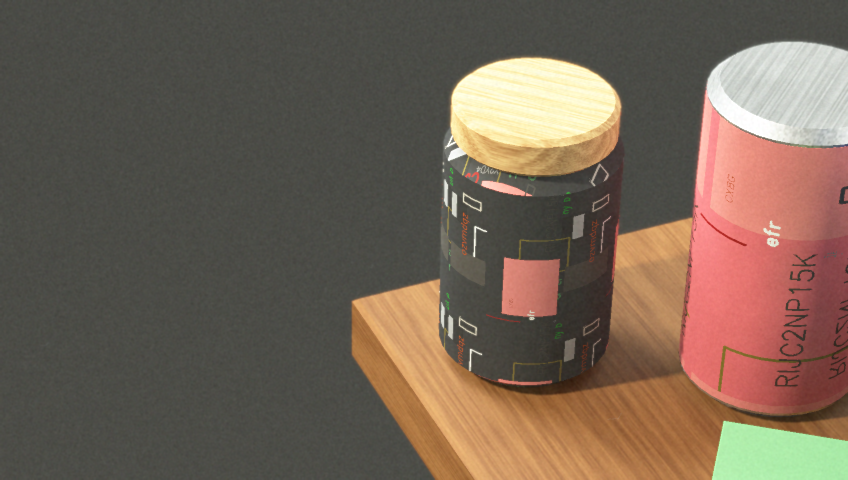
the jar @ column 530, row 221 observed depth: 735mm
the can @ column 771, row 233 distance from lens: 724mm
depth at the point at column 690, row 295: 769mm
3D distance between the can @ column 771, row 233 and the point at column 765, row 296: 26mm
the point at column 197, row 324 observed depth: 1882mm
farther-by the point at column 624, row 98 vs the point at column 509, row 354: 1444mm
